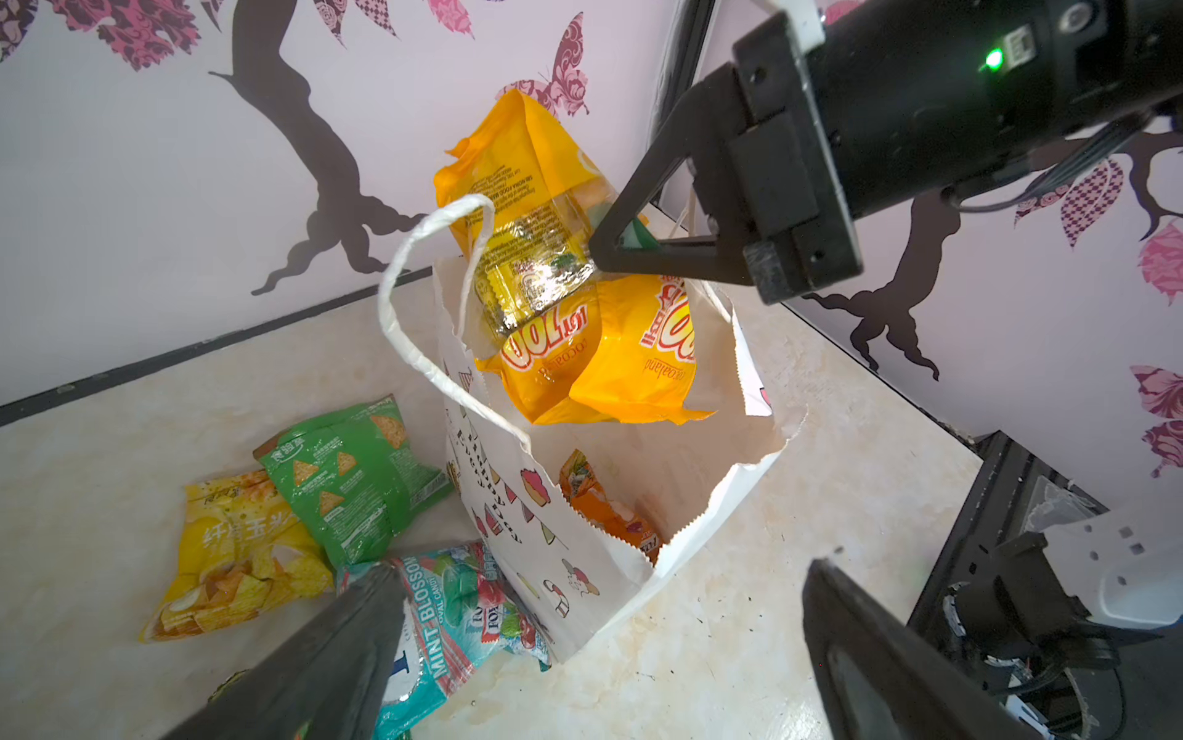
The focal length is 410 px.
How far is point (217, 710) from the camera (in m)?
0.061
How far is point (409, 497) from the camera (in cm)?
39.9
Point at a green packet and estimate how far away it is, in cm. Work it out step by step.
Position in the image: (351, 479)
Opposite edges: (316, 416), (397, 533)
Size in pixels = √((397 − 316)² + (533 − 416)²) = 142 px
Actual size ≈ 13.1 cm
Depth = focal length × actual size / size in pixels = 410 × 13.1 / 142 = 37.8 cm
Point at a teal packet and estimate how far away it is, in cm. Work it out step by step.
Position in the image: (466, 620)
Opposite edges: (397, 558), (458, 687)
Size in pixels = √((458 − 397)² + (687 − 558)²) = 143 px
Actual size ≈ 10.8 cm
Depth = focal length × actual size / size in pixels = 410 × 10.8 / 143 = 31.0 cm
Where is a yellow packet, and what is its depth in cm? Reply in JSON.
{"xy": [252, 563], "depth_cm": 34.9}
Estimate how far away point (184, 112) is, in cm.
40.3
